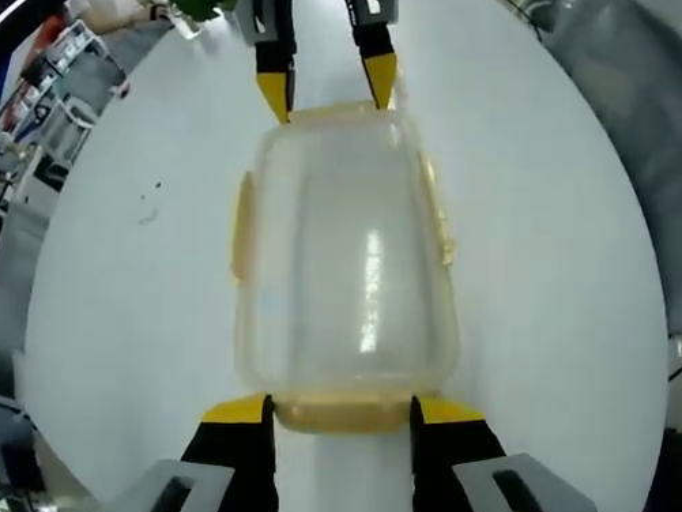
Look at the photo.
how far away is the surface at (x=530, y=331) from the camera in this shot
A. 11.6 cm
B. 18.0 cm
Answer:
B
how far away is the surface at (x=432, y=411) from the camera in this shot
A. 5.9 cm
B. 8.8 cm
Answer:
B
how far away is the surface at (x=166, y=388) from the camera in this shot
A. 24.1 cm
B. 44.8 cm
Answer:
A
how far away is the surface at (x=456, y=70) from the camera in this shot
A. 43.1 cm
B. 29.0 cm
C. 64.0 cm
D. 19.5 cm
Answer:
B
how far away is the surface at (x=402, y=97) from the camera in this shot
A. 13.5 cm
B. 6.3 cm
C. 29.1 cm
D. 62.5 cm
Answer:
C
